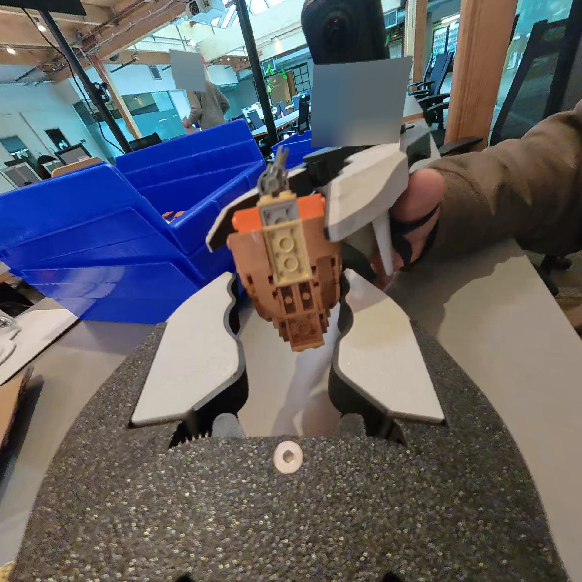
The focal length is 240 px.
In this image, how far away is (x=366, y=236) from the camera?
5.70 inches

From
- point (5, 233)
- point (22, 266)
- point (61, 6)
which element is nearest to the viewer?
point (5, 233)

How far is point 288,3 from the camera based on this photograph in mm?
4994

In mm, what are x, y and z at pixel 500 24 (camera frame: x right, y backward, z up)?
(880, -1028, 1123)

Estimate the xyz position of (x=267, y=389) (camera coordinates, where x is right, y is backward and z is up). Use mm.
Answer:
(-20, -207, -84)

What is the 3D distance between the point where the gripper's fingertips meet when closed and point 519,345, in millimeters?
185

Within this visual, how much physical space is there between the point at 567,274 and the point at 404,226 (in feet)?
5.50

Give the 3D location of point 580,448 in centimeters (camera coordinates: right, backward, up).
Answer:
(15.8, -13.3, -8.6)

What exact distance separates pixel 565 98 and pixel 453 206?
647mm

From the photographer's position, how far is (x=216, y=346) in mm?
80

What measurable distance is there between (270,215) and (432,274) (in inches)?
9.21

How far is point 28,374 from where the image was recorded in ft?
0.89

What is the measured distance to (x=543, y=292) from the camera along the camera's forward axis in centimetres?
21.5

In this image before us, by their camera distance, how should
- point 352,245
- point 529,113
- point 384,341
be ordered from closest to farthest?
point 384,341 → point 352,245 → point 529,113

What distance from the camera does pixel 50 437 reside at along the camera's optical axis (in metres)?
0.22

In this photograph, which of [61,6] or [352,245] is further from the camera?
[61,6]

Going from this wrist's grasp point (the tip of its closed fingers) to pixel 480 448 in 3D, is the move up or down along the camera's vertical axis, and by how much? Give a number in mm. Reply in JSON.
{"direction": "down", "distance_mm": 45}

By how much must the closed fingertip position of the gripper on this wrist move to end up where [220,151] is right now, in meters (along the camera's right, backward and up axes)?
(-0.097, -0.195, 0.185)

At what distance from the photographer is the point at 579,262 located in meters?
1.24

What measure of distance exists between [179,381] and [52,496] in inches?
1.18

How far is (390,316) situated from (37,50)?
8.37 meters

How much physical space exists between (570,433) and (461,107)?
1.64 m

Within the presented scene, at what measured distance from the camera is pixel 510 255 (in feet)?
0.85

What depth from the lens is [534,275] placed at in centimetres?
23.2

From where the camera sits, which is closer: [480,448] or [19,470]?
[480,448]

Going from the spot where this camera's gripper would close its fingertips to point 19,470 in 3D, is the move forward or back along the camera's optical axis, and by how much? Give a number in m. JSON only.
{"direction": "forward", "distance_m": 0.060}

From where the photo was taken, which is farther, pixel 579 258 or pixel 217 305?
pixel 579 258
